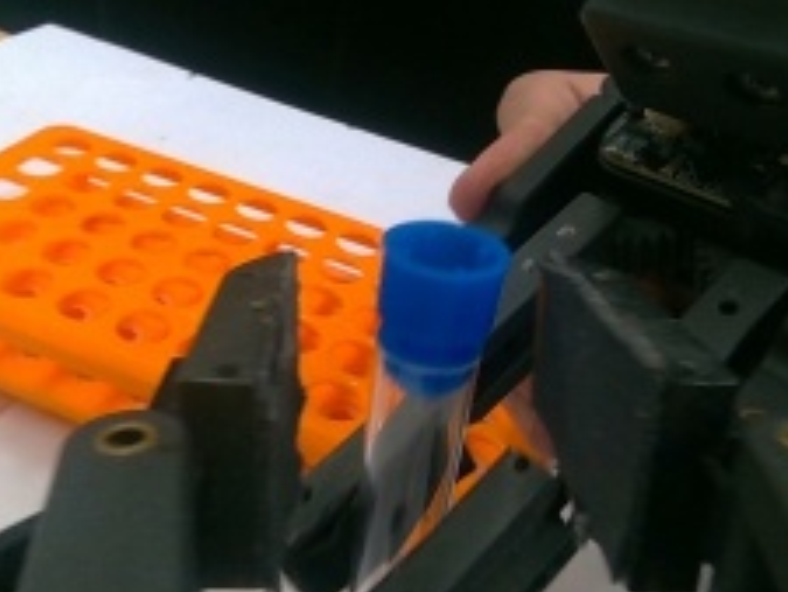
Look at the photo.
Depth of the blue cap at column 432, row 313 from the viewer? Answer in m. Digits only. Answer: 0.107
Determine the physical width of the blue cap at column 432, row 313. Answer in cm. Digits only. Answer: 1.7
